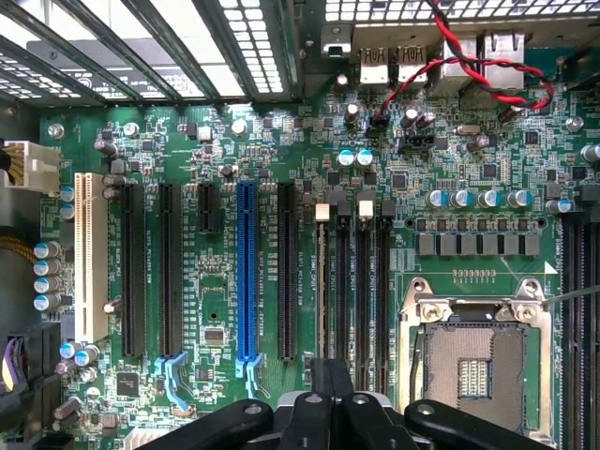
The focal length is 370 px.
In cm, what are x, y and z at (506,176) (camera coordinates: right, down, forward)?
(10.6, -2.7, 18.7)

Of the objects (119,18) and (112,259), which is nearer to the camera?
(119,18)

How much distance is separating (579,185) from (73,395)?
11.38 inches

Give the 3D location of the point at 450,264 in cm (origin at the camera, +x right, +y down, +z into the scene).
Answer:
(7.8, 1.8, 18.9)

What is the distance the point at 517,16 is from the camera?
0.490ft

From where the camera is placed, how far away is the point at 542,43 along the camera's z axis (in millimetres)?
169

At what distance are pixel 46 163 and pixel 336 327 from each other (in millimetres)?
172

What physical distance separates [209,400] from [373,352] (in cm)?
9.1

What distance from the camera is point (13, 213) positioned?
190mm

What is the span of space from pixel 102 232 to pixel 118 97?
0.231ft

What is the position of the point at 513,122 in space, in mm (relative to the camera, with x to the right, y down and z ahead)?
(110, -55, 187)

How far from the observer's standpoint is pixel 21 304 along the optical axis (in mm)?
192

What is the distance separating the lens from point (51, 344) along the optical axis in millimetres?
191

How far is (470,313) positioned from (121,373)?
187mm

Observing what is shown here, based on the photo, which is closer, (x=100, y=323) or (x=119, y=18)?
(x=119, y=18)

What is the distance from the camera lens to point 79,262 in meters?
0.184

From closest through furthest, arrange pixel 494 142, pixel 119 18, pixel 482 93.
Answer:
pixel 119 18, pixel 482 93, pixel 494 142

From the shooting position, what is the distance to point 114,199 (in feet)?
0.639

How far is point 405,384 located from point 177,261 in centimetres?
13.5

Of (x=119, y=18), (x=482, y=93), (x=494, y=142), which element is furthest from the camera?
(x=494, y=142)

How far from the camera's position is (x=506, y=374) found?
18.6cm

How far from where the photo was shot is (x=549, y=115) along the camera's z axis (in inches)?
7.33

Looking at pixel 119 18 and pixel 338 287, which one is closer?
pixel 119 18
